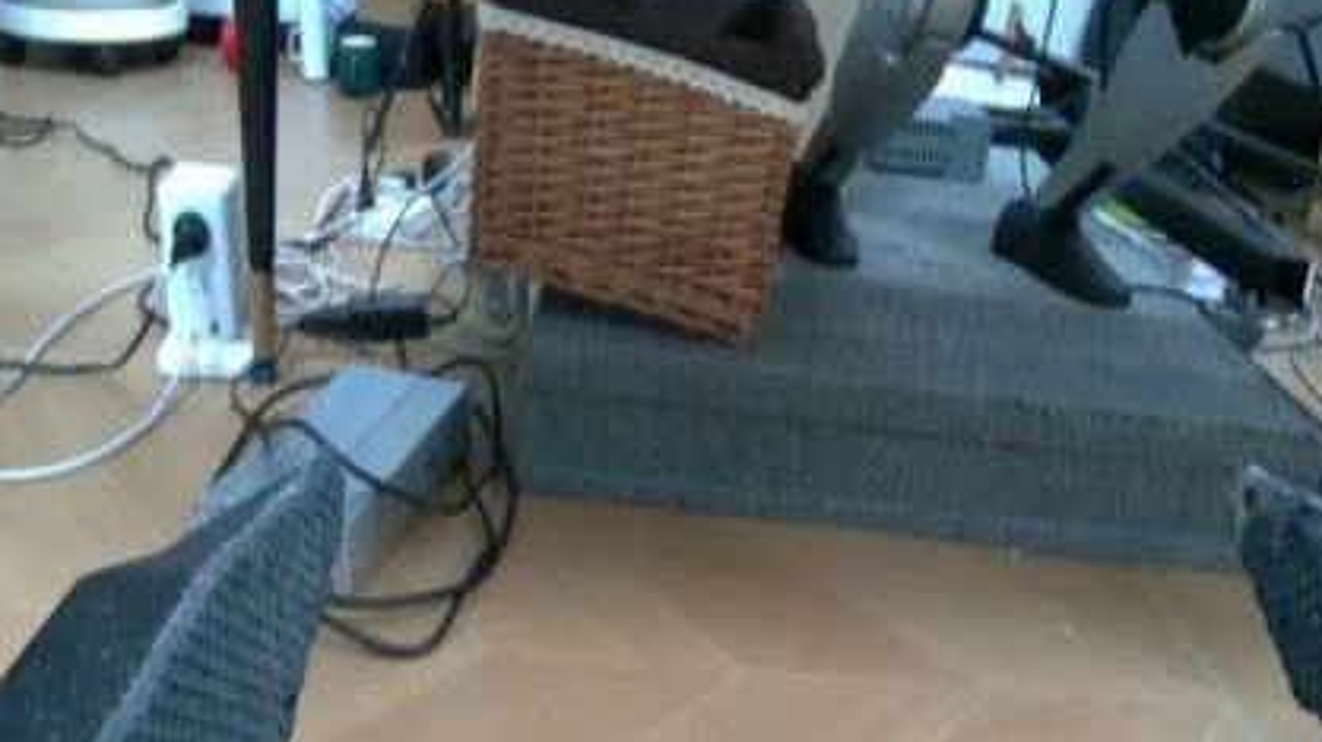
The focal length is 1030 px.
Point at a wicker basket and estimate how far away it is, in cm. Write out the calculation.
Position in the image: (632, 166)
Opposite edges: (480, 135), (778, 221)
Span in pixels = √((778 − 480)² + (221 − 135)²) = 310 px
Actual span ≈ 28.5 cm
Distance from the camera = focal length × actual span / span in pixels = 1030 × 28.5 / 310 = 94.7 cm
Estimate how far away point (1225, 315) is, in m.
1.295
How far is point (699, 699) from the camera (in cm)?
78.1
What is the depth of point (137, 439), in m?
0.999
